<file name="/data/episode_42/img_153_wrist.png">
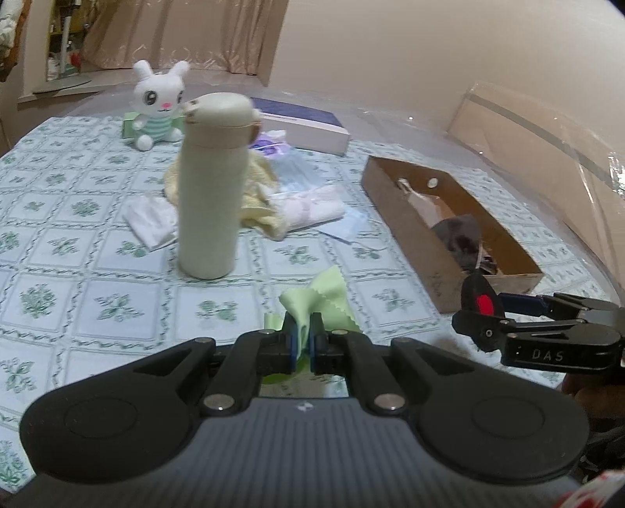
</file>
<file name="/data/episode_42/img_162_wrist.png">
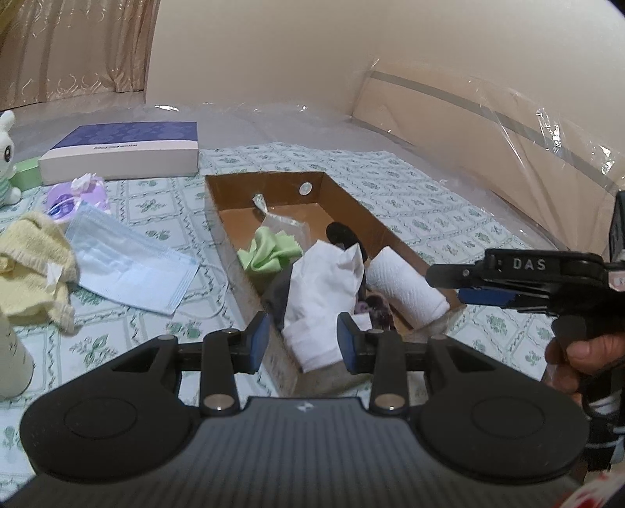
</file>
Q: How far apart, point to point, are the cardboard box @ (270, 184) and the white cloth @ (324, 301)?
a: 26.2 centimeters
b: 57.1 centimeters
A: a
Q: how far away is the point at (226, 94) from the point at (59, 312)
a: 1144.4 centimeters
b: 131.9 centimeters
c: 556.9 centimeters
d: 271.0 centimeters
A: b
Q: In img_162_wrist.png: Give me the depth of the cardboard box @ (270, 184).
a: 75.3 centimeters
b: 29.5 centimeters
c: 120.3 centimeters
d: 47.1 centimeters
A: d
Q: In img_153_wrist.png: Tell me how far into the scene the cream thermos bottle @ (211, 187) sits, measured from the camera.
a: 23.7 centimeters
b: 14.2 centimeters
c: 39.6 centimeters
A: a
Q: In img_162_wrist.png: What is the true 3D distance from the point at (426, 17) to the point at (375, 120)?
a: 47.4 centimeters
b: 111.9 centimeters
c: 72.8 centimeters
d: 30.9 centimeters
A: c
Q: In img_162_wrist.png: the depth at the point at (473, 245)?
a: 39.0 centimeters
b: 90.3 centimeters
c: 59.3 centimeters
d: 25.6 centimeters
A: c
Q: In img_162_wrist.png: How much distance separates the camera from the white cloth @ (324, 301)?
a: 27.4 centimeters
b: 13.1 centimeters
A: a
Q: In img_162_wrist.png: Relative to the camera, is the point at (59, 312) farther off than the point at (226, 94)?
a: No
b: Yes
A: a
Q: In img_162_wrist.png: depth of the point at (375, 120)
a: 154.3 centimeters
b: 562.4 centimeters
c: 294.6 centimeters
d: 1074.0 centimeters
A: a
